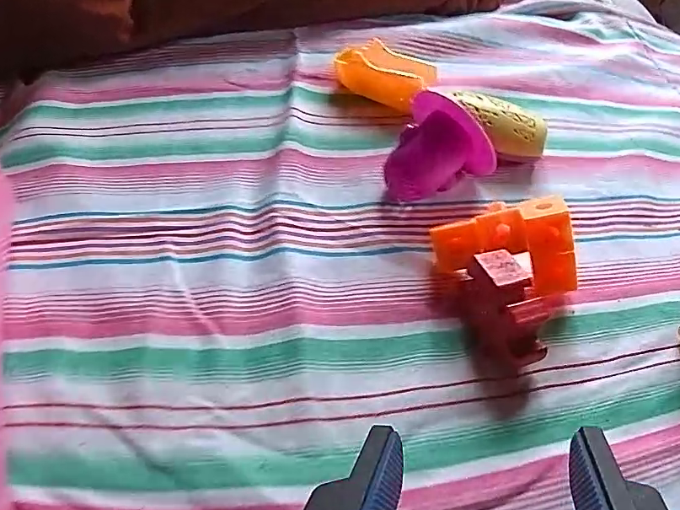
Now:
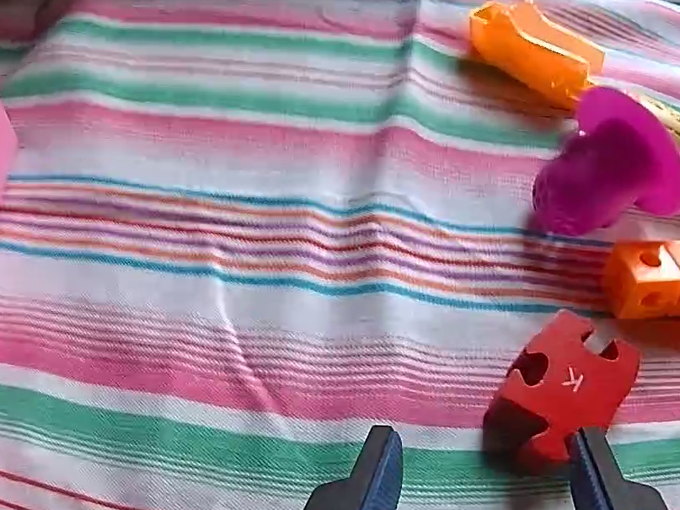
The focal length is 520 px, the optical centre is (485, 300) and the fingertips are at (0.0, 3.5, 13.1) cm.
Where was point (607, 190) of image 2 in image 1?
[438, 165]
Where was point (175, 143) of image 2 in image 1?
[132, 183]
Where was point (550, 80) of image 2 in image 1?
[398, 96]
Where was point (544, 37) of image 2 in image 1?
[389, 65]
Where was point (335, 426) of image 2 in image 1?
[260, 336]
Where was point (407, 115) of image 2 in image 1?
[292, 140]
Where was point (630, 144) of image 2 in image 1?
[450, 129]
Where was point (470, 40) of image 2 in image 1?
[336, 78]
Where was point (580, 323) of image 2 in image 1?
[426, 256]
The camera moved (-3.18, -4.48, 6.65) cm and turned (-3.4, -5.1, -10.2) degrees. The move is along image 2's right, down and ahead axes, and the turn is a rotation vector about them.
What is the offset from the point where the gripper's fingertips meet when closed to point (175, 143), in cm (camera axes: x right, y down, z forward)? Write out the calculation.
Same point in image 1: (132, 183)
Lens distortion: too large to triangulate
Depth ~ 15.9 cm
Right of the camera ~ -11.3 cm
Down from the camera ~ -5.7 cm
Offset = (right, down, depth) - fingertips = (-11.3, -5.7, 15.9) - (0.0, 3.5, 13.1) = (-11.3, -9.2, 2.8) cm
Between the fingers? no
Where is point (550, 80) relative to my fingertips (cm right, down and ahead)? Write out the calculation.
Same point in image 1: (398, 96)
Lens distortion: too large to triangulate
Depth ~ 22.1 cm
Right of the camera ~ 3.0 cm
Down from the camera ~ -10.1 cm
Offset = (right, down, depth) - fingertips = (3.0, -10.1, 22.1) - (0.0, 3.5, 13.1) = (3.0, -13.6, 9.0) cm
Between the fingers? no
